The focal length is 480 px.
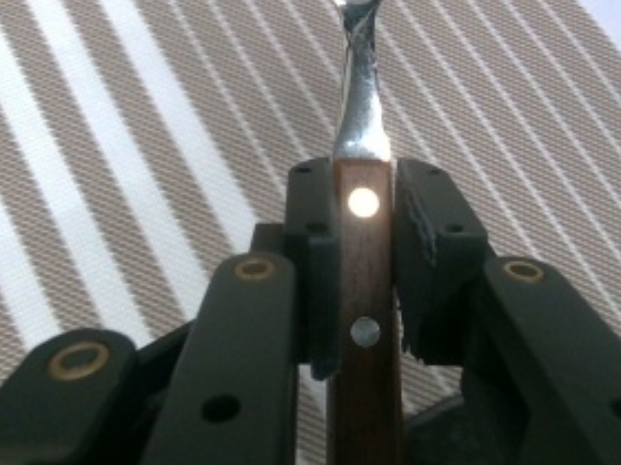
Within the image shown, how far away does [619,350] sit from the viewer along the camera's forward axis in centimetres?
6.1

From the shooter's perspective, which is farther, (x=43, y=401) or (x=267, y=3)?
(x=267, y=3)

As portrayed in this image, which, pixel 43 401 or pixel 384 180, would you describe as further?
pixel 384 180

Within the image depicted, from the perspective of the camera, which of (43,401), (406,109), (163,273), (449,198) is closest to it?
(43,401)

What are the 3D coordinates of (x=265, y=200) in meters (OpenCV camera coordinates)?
(-0.014, -0.010, 0.155)

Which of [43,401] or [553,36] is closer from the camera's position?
[43,401]

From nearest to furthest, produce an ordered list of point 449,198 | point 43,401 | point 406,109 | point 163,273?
1. point 43,401
2. point 449,198
3. point 163,273
4. point 406,109

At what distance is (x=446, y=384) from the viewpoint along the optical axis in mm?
140

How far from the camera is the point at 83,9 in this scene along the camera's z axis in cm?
17.1

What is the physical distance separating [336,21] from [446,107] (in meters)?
0.051

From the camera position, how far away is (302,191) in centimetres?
9.7

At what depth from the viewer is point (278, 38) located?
6.78 inches

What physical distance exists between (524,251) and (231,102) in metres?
0.109

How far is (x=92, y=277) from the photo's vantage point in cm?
14.5

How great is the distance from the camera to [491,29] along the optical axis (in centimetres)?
17.8

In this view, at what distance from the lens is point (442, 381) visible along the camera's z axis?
0.461 ft

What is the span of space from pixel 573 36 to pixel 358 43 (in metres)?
0.106

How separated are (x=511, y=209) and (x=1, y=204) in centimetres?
16.2

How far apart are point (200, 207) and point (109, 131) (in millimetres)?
40

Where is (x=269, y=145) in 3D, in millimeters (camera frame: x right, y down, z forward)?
(-13, -29, 161)

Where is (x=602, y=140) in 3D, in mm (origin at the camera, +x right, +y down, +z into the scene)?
(104, -33, 167)

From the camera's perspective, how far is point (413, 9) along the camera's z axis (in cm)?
17.9

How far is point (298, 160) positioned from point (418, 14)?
0.245 ft
